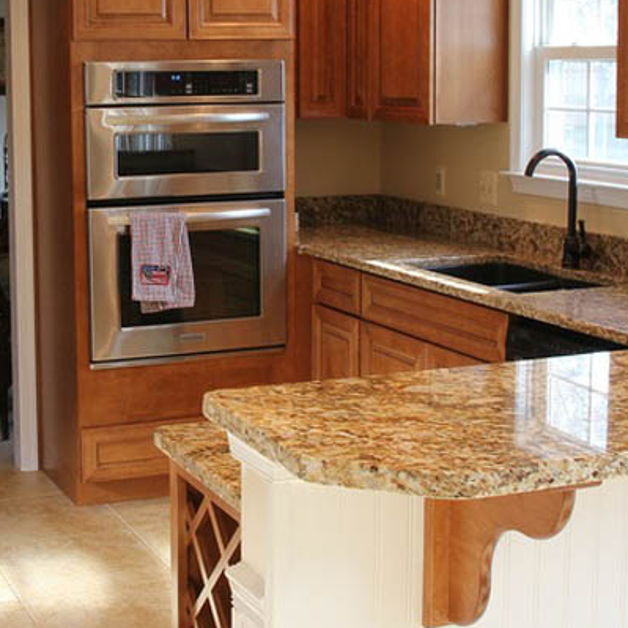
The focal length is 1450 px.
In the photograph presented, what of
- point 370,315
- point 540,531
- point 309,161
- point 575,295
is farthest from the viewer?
point 309,161

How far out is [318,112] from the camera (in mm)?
5553

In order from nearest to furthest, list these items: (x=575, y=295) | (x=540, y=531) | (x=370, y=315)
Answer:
(x=540, y=531) → (x=575, y=295) → (x=370, y=315)

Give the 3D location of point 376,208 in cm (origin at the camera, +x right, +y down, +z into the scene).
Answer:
(26, -44, 605)

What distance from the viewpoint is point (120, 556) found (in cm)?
477

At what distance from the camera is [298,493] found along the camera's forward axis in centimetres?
178

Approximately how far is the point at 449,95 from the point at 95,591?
2040mm

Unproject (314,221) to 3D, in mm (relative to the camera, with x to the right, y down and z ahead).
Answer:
(0, -382, 5954)

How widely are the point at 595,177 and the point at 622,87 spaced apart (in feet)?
2.99

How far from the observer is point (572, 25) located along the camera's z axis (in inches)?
191

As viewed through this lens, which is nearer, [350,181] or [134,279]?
[134,279]

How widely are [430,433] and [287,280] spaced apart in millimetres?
3653

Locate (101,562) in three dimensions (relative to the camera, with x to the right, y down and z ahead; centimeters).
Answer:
(-67, 79, 472)

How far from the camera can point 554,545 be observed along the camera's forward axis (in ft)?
6.47

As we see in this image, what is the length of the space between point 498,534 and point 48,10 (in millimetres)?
3927

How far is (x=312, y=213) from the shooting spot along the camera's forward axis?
5948 mm

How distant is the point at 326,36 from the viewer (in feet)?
18.1

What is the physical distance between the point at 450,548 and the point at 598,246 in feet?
9.67

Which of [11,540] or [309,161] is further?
[309,161]

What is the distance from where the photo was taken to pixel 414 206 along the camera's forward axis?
579 centimetres

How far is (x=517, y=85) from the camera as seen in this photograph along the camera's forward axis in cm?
507

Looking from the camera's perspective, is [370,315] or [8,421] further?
[8,421]

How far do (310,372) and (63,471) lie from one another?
3.21ft
